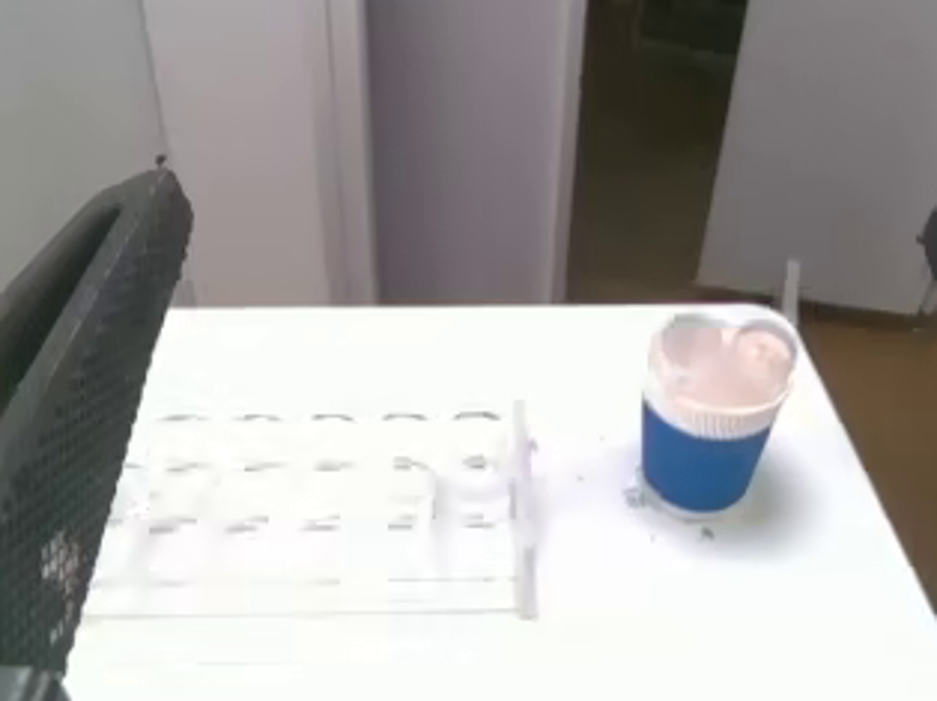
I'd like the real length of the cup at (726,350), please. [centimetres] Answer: 11.8
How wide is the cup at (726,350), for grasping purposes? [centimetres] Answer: 6.5
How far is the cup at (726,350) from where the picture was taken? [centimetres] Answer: 51.1
